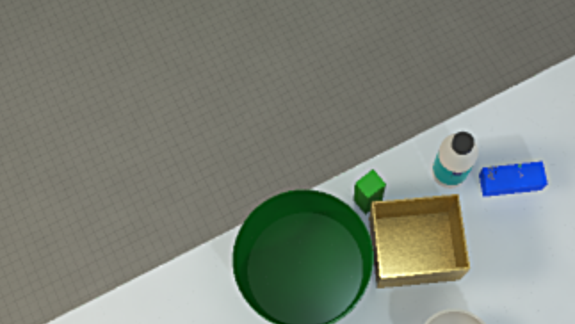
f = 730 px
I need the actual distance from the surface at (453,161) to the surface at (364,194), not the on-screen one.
13.2cm
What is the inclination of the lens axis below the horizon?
71 deg
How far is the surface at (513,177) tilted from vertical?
89 deg
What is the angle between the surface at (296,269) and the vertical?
90 deg
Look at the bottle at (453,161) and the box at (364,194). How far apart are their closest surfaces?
8.7cm
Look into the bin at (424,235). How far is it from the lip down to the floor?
8.6cm
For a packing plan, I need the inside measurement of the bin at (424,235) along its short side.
10.0cm
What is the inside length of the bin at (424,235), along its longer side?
11.5cm
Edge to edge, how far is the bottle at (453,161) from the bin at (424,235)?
3.5cm
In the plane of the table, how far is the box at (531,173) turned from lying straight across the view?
5 deg
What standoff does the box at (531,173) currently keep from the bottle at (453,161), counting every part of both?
1.7cm
